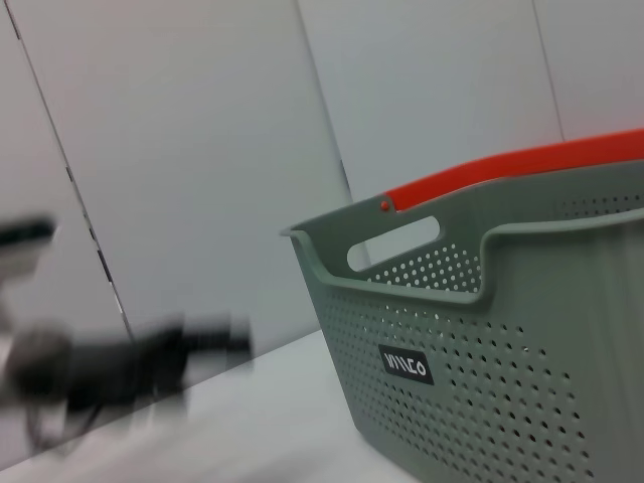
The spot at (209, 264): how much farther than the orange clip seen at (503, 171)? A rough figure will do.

Something like 25 cm.

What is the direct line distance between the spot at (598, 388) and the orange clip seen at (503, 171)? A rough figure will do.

Around 38 cm, point to point.

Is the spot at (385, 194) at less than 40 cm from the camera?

no

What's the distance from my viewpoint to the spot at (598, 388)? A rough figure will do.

Around 27 cm.

